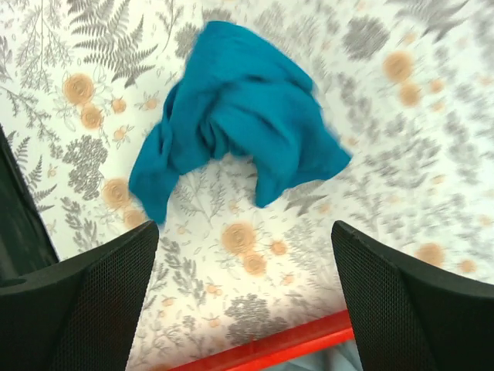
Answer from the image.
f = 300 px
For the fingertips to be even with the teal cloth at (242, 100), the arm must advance 11 cm.
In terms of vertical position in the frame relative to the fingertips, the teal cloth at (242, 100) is further up.
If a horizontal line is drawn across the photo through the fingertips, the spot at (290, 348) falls below it.
